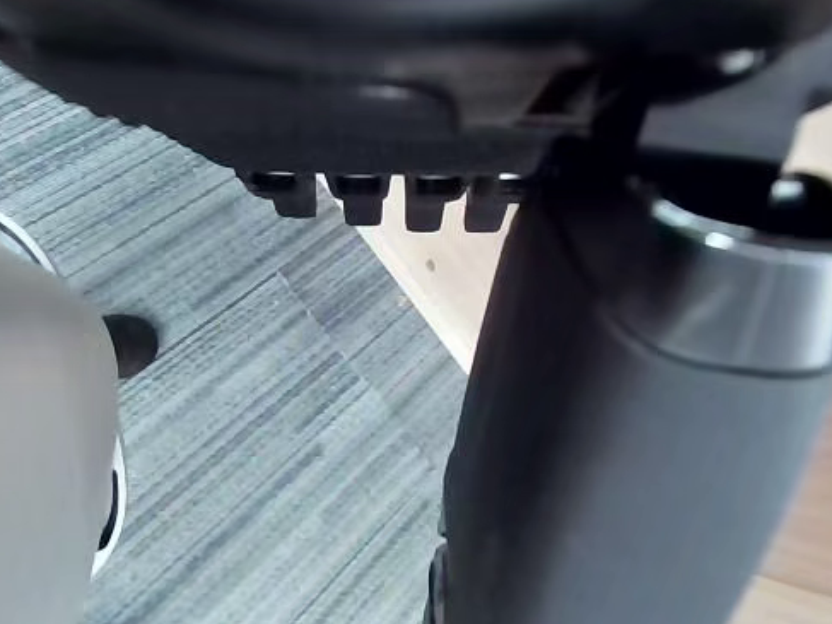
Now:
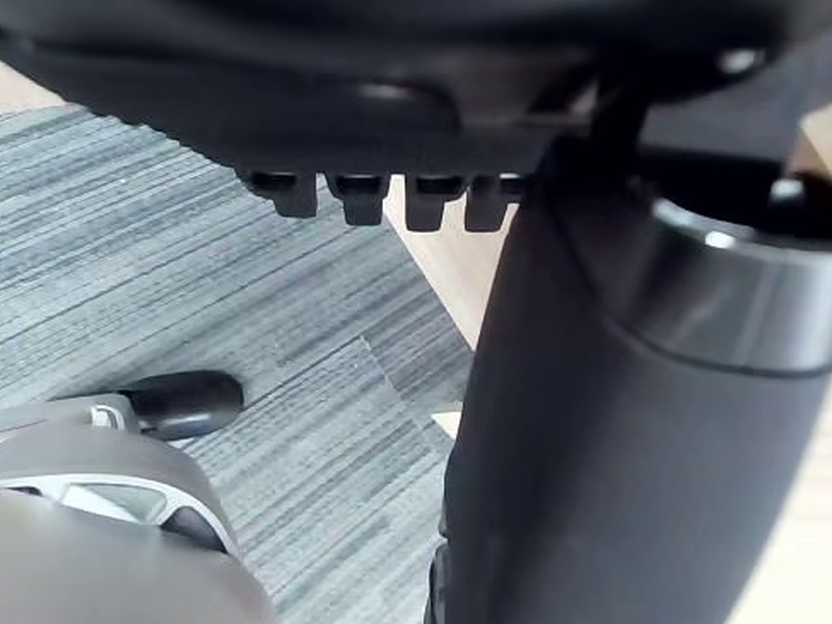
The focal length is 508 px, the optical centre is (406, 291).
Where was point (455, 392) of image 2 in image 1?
[379, 321]
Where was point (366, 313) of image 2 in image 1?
[281, 249]
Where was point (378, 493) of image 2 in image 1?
[310, 423]
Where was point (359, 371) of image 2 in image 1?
[280, 308]
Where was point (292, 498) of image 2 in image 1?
[222, 436]
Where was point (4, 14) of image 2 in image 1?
on the gripper
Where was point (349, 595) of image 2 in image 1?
[288, 521]
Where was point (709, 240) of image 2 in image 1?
on the gripper
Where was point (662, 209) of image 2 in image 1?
on the gripper
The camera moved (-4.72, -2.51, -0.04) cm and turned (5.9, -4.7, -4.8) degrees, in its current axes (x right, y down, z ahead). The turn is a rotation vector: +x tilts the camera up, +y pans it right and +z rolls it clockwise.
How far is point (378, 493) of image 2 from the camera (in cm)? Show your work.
In image 1: (310, 423)
Lens distortion: small
Corrected for the turn = (310, 423) rotated by (-5.9, 4.7, 4.8) degrees = (337, 471)
Shift in x = 337 - 378 = -41 px
Pixels from centre = 337 - 406 = -69 px
Depth = (focal length · move right - pixels from centre · move ahead) / shift = (508 · (-4.72) - (-69) · (-0.04)) / (-41) = (-2397.76 - 2.76) / (-41) = -2400.52 / (-41) = 58.5 cm
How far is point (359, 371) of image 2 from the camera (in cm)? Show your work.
In image 1: (280, 308)
Lens distortion: small
Corrected for the turn = (280, 308) rotated by (-5.9, 4.7, 4.8) degrees = (320, 351)
Shift in x = 320 - 359 = -39 px
Pixels from centre = 320 - 406 = -86 px
Depth = (focal length · move right - pixels from centre · move ahead) / shift = (508 · (-4.72) - (-86) · (-0.04)) / (-39) = (-2397.76 - 3.44) / (-39) = -2401.2 / (-39) = 61.6 cm
